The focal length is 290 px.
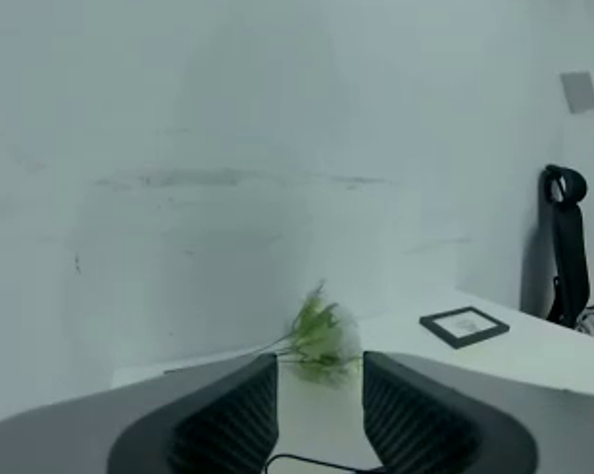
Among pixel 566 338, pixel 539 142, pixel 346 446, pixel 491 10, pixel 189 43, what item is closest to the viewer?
pixel 346 446

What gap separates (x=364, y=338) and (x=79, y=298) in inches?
18.31

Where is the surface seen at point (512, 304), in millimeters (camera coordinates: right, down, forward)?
(806, 270, 920)

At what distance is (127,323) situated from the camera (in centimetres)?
39.8

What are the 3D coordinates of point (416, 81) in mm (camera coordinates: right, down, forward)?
(257, -342, 549)

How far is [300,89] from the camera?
0.447 meters

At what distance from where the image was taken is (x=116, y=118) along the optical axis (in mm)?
345

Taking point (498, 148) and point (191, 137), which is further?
point (498, 148)

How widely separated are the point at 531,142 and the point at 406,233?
0.748 m

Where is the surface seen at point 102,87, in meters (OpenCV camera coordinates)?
(-0.266, -0.196, 0.328)

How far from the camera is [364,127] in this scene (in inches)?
20.21

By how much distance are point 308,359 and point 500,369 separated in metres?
0.314

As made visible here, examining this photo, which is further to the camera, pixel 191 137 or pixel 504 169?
pixel 504 169

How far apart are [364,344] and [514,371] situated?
25.8 cm

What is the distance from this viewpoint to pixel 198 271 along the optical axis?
0.433 m

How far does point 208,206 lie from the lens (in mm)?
423

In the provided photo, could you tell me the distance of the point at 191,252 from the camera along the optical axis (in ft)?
1.390

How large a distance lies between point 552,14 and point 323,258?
1698 mm

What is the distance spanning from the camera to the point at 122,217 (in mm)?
374

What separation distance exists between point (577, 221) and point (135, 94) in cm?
150.0

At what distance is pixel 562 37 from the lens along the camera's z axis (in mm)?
930

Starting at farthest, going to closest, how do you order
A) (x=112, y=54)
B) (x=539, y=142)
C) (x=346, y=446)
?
(x=539, y=142) > (x=112, y=54) > (x=346, y=446)
